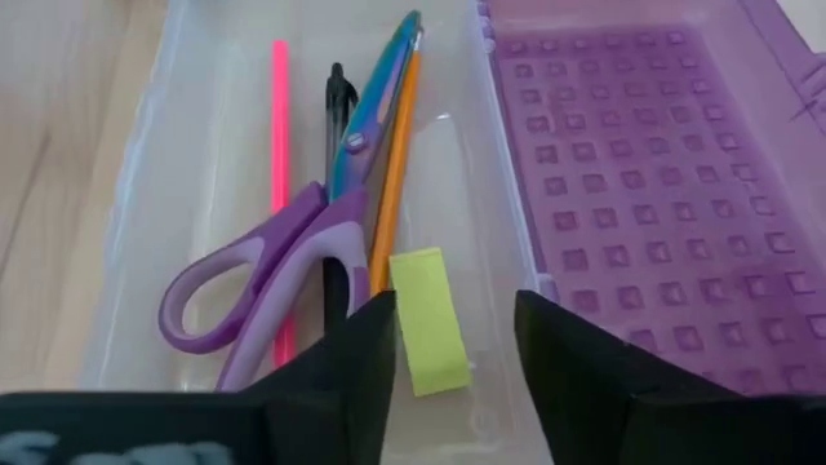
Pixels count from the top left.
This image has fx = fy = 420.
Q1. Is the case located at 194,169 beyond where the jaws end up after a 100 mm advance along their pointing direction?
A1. no

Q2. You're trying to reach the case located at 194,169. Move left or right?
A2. left

